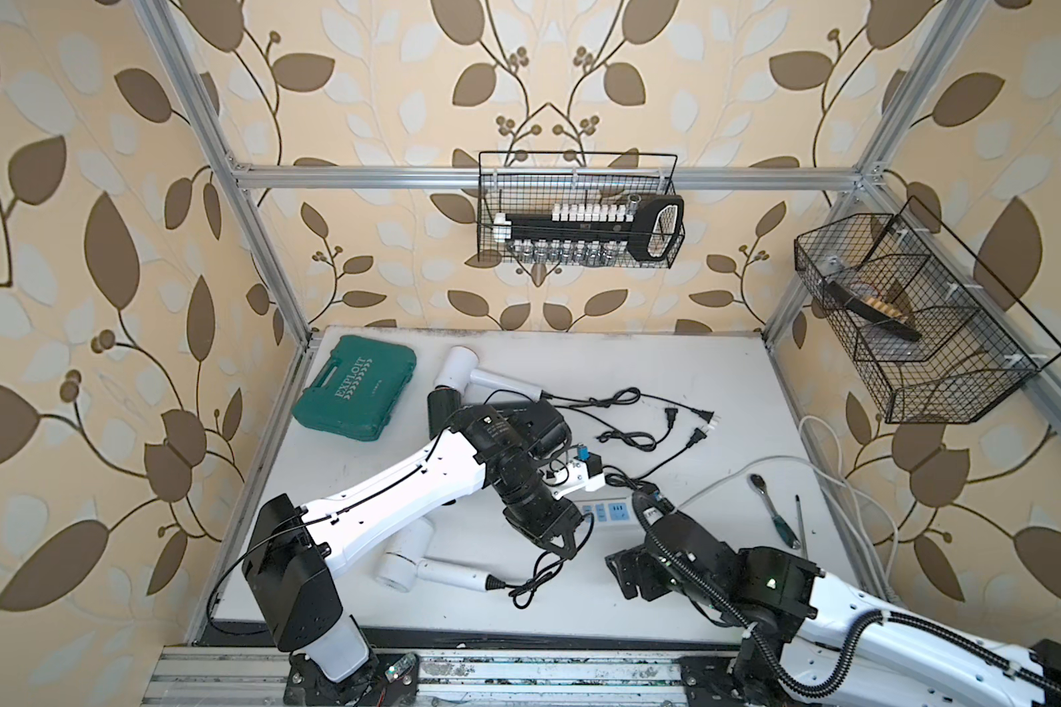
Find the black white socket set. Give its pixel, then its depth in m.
(646, 227), 0.848 m
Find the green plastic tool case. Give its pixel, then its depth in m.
(355, 393), 1.054 m
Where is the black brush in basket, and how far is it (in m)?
(885, 317), 0.753 m
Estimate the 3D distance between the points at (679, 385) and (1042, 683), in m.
0.759
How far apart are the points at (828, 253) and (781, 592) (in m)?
0.646
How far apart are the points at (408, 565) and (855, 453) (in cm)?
88.3
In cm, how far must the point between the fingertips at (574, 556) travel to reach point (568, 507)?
11.1
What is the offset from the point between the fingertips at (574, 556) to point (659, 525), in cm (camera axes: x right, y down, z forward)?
9.2, -6.9, -8.7
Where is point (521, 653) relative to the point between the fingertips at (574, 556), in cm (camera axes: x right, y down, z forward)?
-7.2, 18.5, 9.0
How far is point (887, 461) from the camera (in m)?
0.894
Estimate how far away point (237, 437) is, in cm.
98.8
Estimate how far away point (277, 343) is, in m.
1.176
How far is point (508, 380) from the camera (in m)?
1.109
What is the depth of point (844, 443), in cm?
100.5
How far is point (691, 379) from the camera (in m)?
1.139
